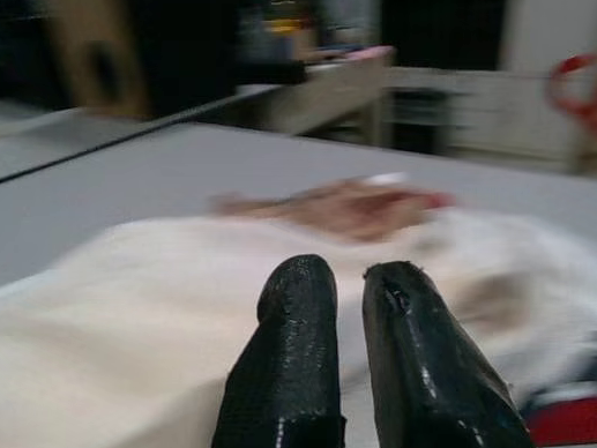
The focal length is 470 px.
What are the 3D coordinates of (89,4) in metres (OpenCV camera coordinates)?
(-0.370, -0.389, 0.857)

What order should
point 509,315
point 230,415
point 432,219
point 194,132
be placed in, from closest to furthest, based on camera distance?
1. point 230,415
2. point 509,315
3. point 432,219
4. point 194,132

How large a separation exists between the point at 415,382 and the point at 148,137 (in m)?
0.812

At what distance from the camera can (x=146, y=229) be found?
0.335 m

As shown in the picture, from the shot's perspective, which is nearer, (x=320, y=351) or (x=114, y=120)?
(x=320, y=351)

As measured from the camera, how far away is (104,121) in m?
0.908

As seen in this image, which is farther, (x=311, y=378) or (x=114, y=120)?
(x=114, y=120)

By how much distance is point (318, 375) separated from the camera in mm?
62

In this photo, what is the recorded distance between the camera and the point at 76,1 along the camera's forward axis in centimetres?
87.7

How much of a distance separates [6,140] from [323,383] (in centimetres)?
96.1

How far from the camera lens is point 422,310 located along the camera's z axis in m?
0.072

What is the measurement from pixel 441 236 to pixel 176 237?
0.174m

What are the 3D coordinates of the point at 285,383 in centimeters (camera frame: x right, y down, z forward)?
(-0.2, 2.1, 6.0)

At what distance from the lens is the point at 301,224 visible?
12.45 inches

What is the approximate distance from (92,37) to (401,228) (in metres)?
0.811

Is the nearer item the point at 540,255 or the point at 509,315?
the point at 509,315

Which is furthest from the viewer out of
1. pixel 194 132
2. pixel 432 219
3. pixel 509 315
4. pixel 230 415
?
pixel 194 132

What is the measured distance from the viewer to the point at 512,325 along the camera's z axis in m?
0.219

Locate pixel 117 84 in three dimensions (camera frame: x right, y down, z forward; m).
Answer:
(-0.336, -0.257, 0.892)

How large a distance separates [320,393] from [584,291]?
0.975 feet

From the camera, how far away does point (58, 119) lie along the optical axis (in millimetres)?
947

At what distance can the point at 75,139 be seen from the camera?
82.5 centimetres

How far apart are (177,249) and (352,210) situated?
0.123 meters
